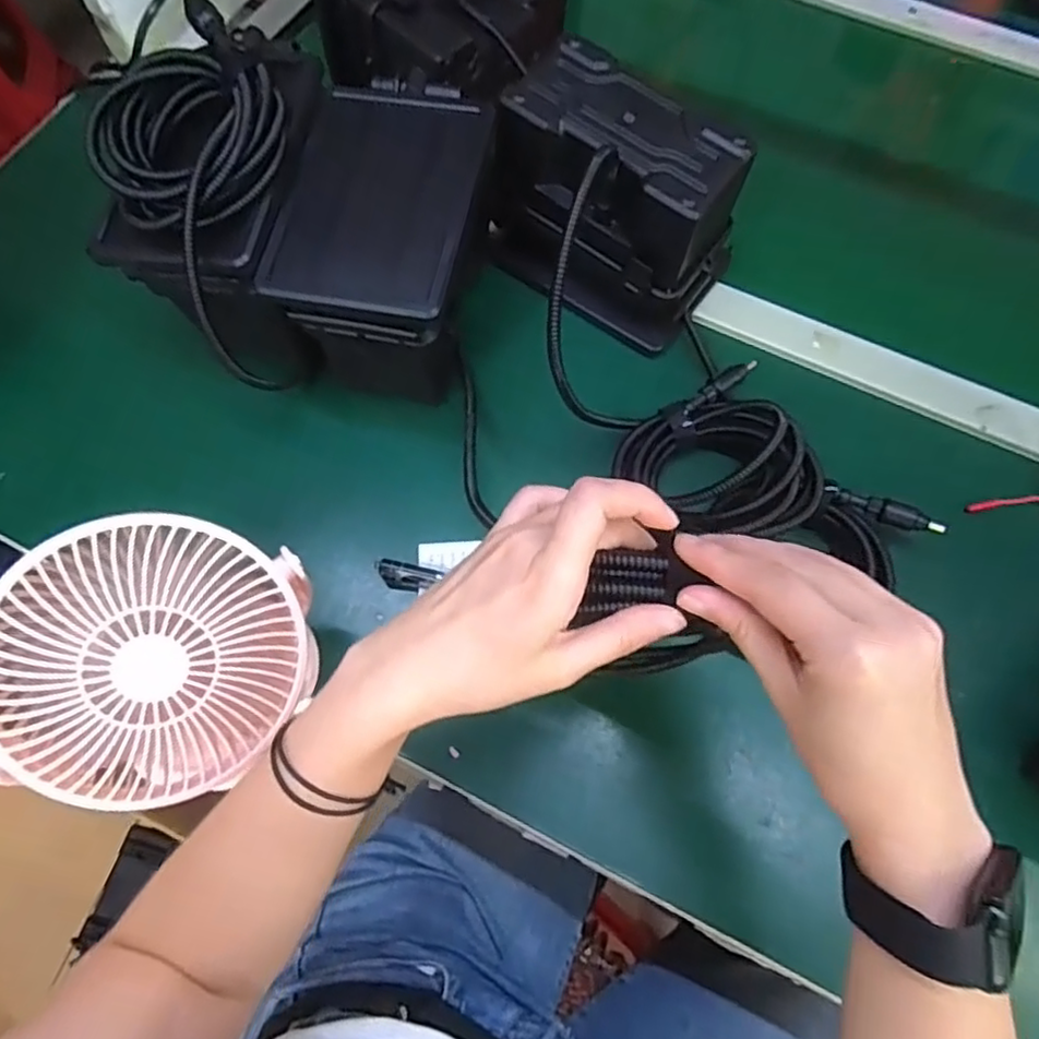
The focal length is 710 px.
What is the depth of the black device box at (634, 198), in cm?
53.3
